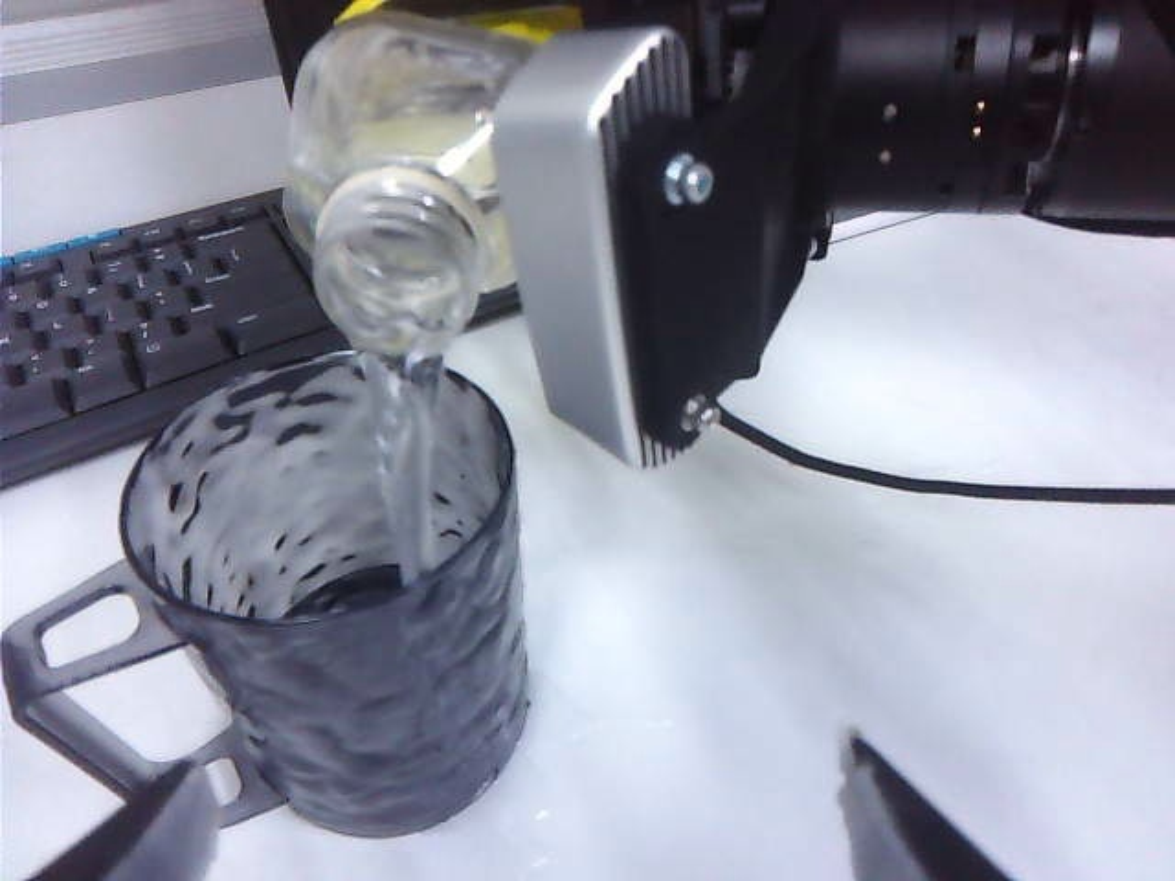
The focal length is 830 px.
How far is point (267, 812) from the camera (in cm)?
21.4
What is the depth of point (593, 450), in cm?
31.0
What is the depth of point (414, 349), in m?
0.154
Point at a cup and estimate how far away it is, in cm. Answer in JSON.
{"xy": [373, 689], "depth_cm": 16.4}
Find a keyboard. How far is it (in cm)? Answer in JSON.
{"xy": [123, 322], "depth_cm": 32.7}
